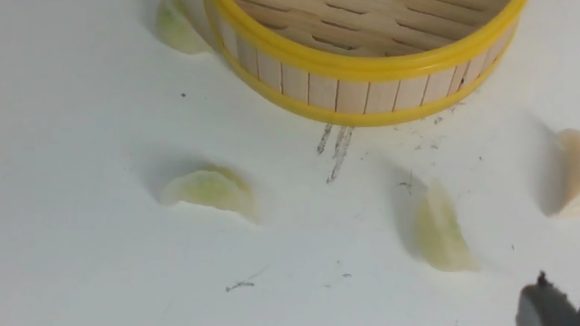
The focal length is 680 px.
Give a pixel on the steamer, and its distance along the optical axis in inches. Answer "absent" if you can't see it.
x=363, y=67, 15.5 inches
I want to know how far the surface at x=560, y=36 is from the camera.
18.9 inches.
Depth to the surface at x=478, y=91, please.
18.1 inches.
